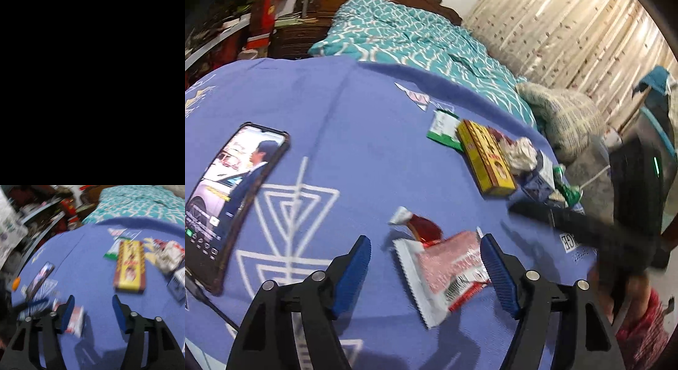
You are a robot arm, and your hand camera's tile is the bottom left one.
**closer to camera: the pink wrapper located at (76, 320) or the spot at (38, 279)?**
the pink wrapper located at (76, 320)

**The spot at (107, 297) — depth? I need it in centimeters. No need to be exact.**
approx. 18cm

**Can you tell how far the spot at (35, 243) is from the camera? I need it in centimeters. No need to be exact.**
approx. 91cm

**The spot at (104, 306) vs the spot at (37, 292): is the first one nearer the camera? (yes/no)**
yes

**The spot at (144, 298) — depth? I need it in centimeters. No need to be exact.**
approx. 15cm

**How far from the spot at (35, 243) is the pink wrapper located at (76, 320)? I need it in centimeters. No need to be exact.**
approx. 116cm

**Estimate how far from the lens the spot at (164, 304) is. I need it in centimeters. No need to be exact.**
approx. 12cm

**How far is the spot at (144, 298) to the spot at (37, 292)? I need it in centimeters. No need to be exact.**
approx. 34cm

